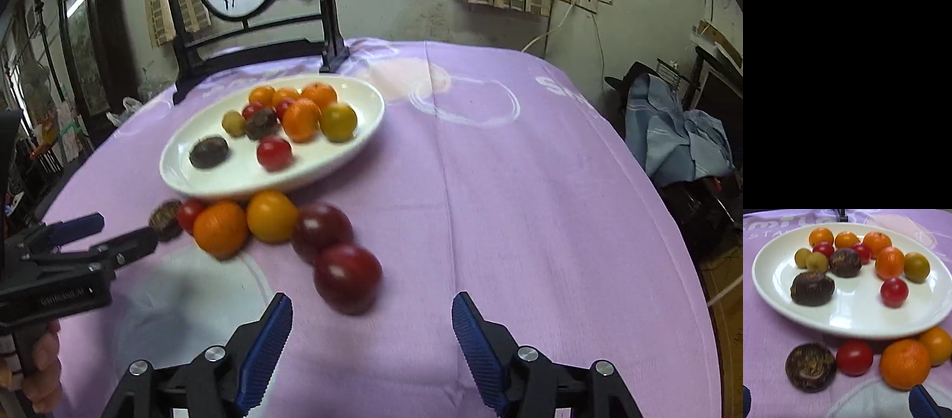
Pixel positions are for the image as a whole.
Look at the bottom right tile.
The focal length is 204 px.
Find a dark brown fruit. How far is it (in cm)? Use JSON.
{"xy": [813, 288], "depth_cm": 20.4}
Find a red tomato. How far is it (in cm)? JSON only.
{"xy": [894, 292], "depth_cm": 20.6}
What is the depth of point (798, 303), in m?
0.22
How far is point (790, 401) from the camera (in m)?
0.16
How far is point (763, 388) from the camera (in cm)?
16.5
